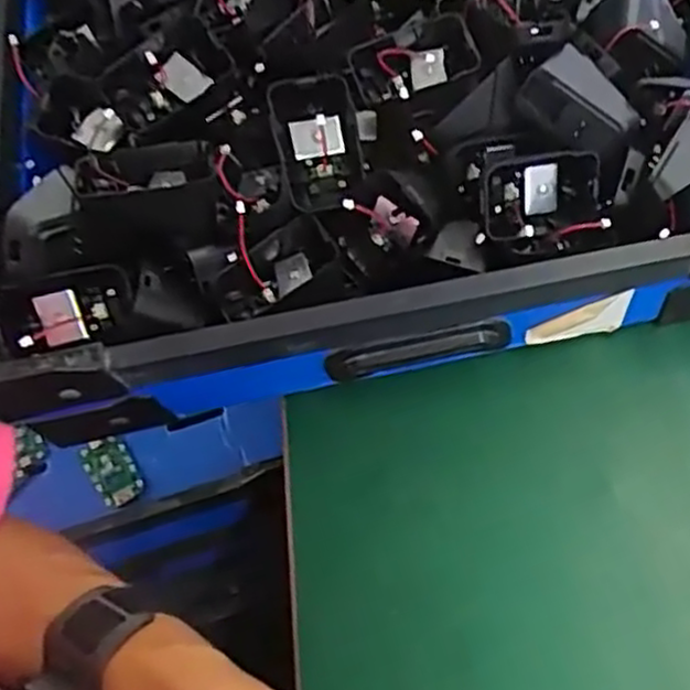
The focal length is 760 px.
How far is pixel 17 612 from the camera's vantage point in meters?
0.369

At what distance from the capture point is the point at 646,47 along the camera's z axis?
447 mm

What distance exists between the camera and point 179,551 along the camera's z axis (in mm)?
591

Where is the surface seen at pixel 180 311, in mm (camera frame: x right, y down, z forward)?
(-80, -17, 429)

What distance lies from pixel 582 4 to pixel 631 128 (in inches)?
4.70

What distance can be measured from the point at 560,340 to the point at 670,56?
192 millimetres

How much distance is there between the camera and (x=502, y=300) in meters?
0.399

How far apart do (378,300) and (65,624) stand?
0.202 meters

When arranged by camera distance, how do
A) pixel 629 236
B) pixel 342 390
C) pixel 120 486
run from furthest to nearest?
pixel 120 486 > pixel 342 390 > pixel 629 236

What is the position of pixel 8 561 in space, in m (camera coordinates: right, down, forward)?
(-0.146, 0.100, 0.382)

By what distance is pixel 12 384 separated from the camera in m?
0.408

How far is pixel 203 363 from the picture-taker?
1.372ft

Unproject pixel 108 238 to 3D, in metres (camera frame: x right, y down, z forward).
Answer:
(-0.118, -0.055, 0.444)

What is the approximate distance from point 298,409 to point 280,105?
16.9 centimetres

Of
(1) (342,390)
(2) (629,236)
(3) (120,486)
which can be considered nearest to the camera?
(2) (629,236)

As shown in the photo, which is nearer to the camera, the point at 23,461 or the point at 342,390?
the point at 342,390

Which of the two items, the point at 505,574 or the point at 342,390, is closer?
the point at 505,574

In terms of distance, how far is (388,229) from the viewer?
1.418ft

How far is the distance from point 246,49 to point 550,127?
0.187 m

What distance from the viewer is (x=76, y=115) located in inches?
18.50

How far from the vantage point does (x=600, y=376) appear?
43.3 cm

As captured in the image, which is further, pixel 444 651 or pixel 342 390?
pixel 342 390

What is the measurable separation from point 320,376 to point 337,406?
0.020 meters
